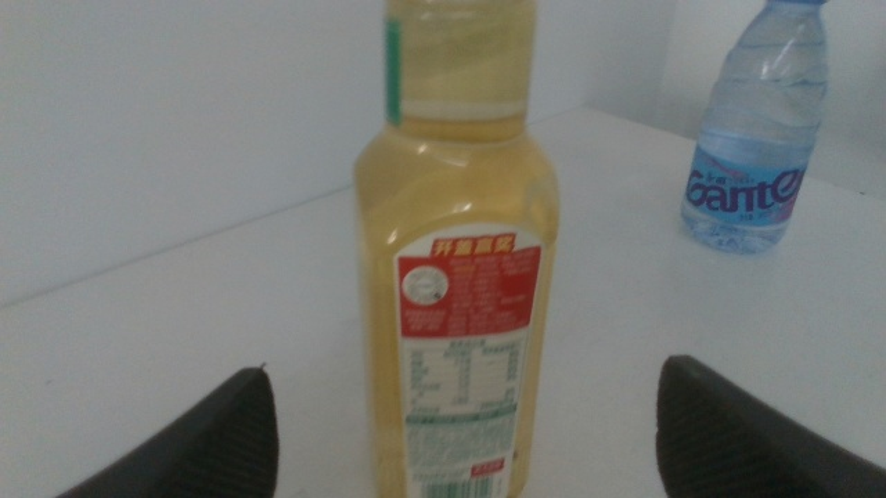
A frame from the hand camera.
gripper to the bottle at (762, 119) move?? left right up down fwd back
Give it in cm. -> 17.2 centimeters to the right; 1.5 centimeters up; 24.9 centimeters forward
